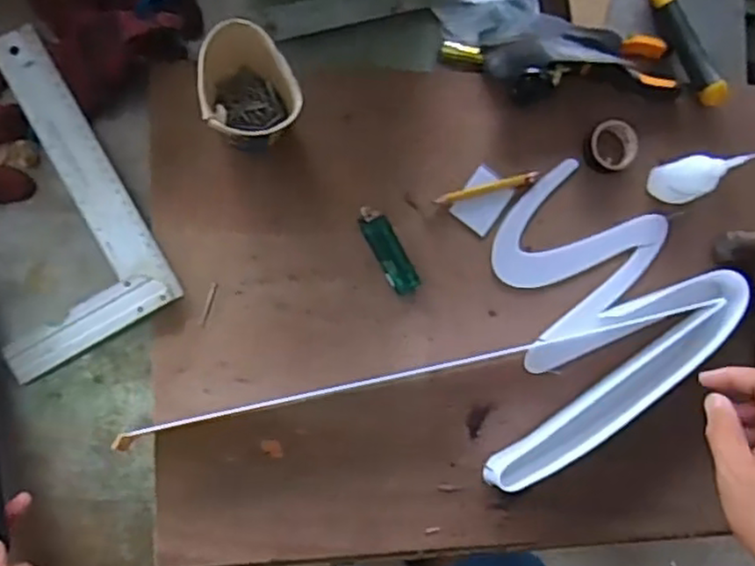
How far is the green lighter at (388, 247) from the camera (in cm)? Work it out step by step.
Edges: (365, 207), (411, 295)
Real size parallel to the image plane: about 8.5 cm
Size in pixels = sqrt((411 - 365)^2 + (295 - 207)^2) = 99 px
Focal length: about 690 px
Distance = focal length * real size / size in pixels = 690 * 8.5 / 99 = 59.2 cm
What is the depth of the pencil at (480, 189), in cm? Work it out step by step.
Edges: (433, 202), (539, 176)
Real size parallel to the image plane: about 9.7 cm
Size in pixels = sqrt((539 - 433)^2 + (202 - 176)^2) = 109 px
Distance = focal length * real size / size in pixels = 690 * 9.7 / 109 = 61.4 cm
